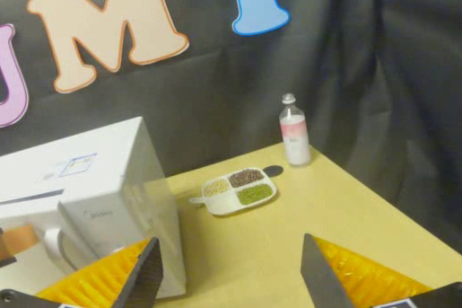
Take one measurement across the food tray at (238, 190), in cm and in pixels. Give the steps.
Real size ~ 16.8 cm
Edge pixels: (200, 203), (270, 180)
Size in the image = sqrt((270 - 200)**2 + (203 - 180)**2) = 74 px
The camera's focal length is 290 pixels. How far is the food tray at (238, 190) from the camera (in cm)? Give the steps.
Depth = focal length * real size / size in the image = 290 * 16.8 / 74 = 65.8 cm
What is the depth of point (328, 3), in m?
0.68
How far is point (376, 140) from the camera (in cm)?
85.3
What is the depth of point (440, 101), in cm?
62.2
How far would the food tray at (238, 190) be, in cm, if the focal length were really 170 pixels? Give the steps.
Depth = focal length * real size / size in the image = 170 * 16.8 / 74 = 38.6 cm
